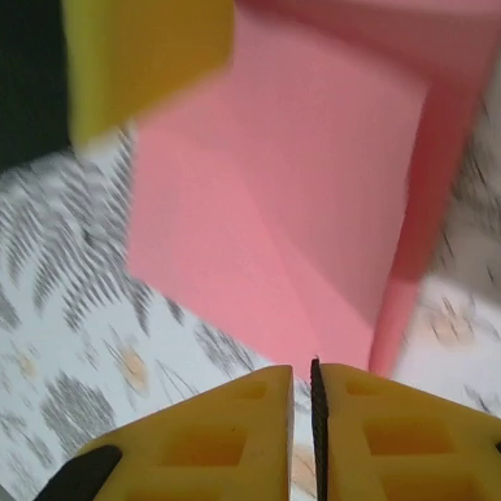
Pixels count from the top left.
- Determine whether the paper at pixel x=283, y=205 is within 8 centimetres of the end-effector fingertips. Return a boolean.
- true
